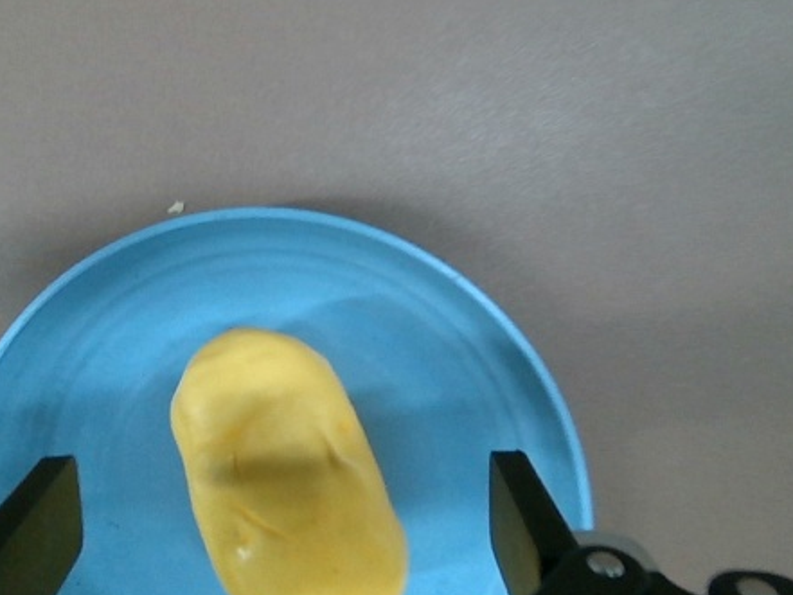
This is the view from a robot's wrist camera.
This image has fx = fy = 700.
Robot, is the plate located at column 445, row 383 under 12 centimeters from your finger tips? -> yep
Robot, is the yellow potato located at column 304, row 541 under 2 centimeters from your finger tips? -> nope
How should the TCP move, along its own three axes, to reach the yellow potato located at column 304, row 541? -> right 0.4 centimeters; down 2.9 centimeters; forward 1.7 centimeters
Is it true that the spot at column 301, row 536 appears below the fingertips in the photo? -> yep
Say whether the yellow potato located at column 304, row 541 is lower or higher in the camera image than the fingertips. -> lower
